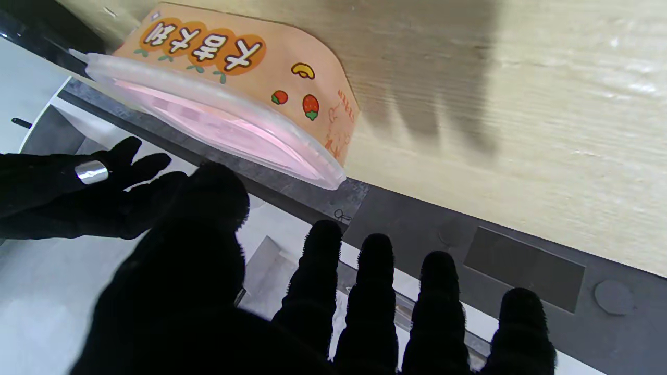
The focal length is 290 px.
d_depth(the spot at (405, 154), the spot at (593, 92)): 0.134 meters.
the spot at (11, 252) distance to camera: 0.642 meters.
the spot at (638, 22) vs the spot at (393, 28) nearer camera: The spot at (638, 22).
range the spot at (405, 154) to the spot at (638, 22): 0.169 meters.
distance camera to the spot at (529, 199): 0.233 meters.
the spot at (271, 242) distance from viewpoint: 0.455 meters.
